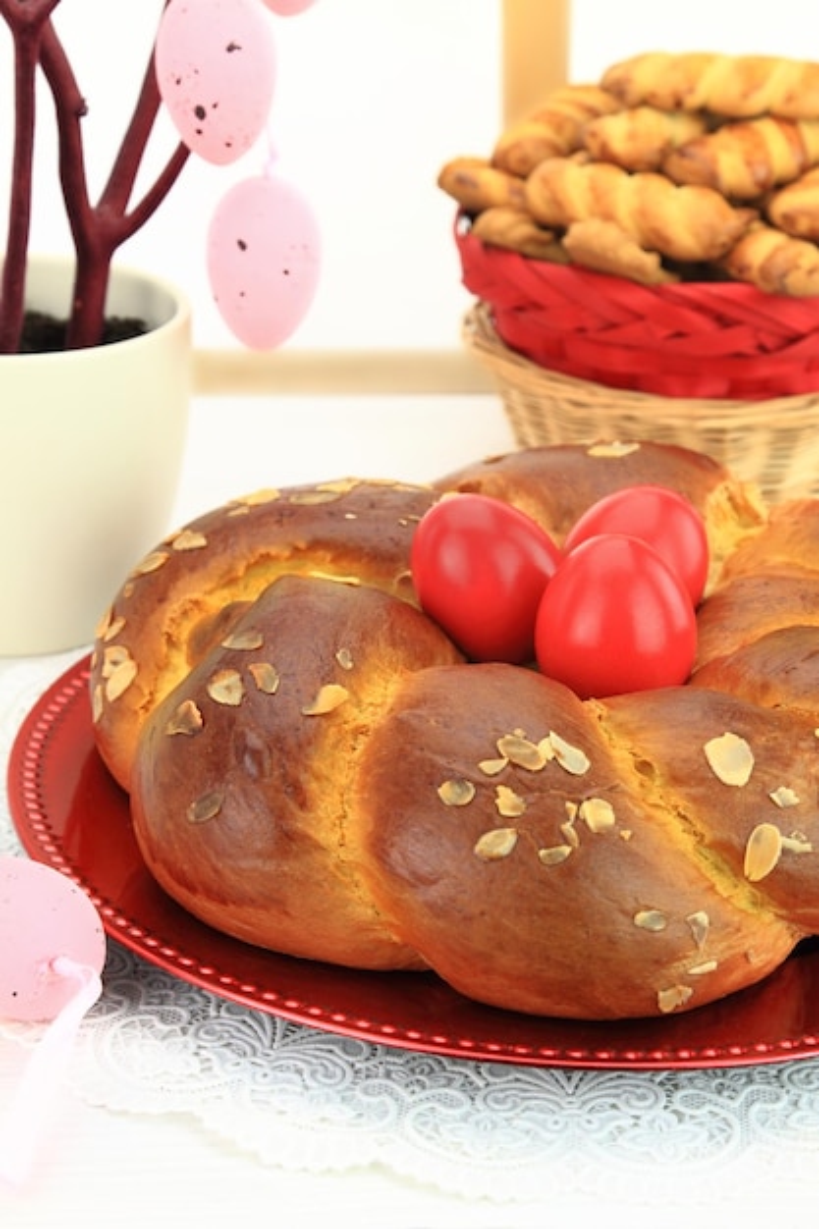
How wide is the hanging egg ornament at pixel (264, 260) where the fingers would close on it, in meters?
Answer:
0.037 meters
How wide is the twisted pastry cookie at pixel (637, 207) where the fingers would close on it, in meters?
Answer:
0.025 meters
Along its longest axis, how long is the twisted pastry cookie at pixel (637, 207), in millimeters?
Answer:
82 millimeters
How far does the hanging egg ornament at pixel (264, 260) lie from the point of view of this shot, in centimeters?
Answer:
93.4 centimeters
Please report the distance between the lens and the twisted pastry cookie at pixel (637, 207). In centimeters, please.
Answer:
103.9 centimeters
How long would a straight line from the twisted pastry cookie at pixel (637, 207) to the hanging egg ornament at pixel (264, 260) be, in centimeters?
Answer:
17.4 centimeters
